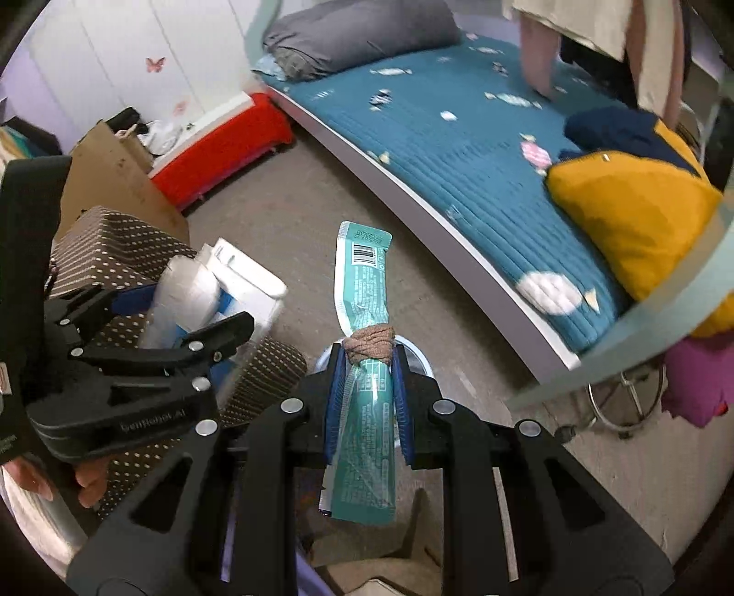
Question: In three-dimensional space, how far apart are point 218,266 and the grey-brown floor seen at 284,220? Round it. Reply in plain English.
Answer: The vector from point 218,266 to the grey-brown floor seen at 284,220 has a length of 1.06 m.

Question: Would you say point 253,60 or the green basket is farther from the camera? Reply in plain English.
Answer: I can't see the green basket here.

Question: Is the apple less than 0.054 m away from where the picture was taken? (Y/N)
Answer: I can't find the apple in this picture.

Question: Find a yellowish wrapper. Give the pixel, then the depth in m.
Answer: I can't find the yellowish wrapper in this picture.

Question: how far away is point 423,238 from the long teal wrapper seen at 365,363
Round it. Reply in plain English.
Answer: A string stretched from the long teal wrapper seen at 365,363 to point 423,238 would measure 0.53 m.

